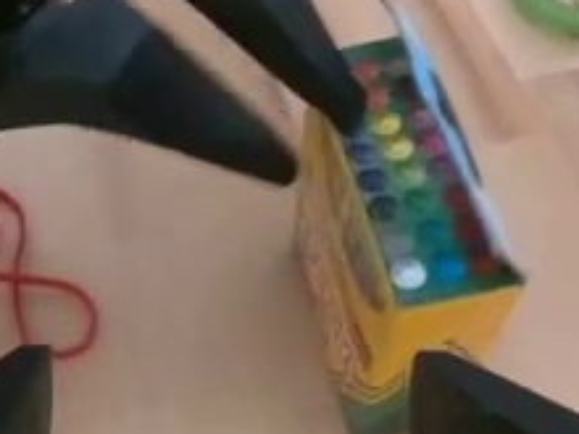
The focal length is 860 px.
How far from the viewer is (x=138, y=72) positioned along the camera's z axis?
7.96 inches

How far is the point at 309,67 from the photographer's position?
0.189 m

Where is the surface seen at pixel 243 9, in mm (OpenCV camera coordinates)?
(-10, -44, 181)

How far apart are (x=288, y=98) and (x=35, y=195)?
4.02 inches

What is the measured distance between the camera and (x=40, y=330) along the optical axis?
0.264 meters

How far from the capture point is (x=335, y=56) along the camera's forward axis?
197mm

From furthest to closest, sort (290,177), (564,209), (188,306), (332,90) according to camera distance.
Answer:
1. (564,209)
2. (188,306)
3. (290,177)
4. (332,90)

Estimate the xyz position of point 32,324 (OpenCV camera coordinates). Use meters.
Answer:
(-0.082, 0.035, 0.265)

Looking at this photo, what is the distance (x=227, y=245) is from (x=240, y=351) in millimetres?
39

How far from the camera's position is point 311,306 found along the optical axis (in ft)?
0.920

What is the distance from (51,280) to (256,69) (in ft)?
0.387

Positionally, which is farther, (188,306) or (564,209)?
(564,209)

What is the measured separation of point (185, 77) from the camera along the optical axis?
0.211 m

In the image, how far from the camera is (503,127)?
33.6cm

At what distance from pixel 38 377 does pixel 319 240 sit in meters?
0.156

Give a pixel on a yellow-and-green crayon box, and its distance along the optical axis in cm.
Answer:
[398,256], 18.6 cm

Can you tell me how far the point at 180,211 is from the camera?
29.6cm
